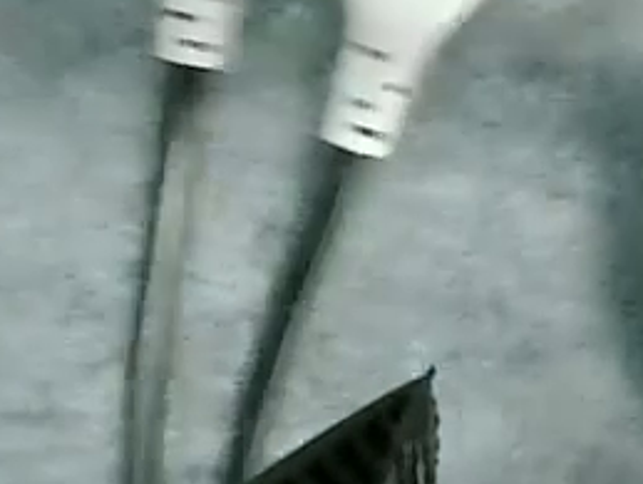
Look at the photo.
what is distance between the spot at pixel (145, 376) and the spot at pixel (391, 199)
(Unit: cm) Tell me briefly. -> Roughly 5.7 cm.
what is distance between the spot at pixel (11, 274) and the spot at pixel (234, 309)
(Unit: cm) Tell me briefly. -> Roughly 4.2 cm.
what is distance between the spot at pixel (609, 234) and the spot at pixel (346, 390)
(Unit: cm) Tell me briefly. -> Roughly 5.7 cm.
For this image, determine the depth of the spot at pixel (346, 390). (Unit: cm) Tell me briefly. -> 20.9 cm.
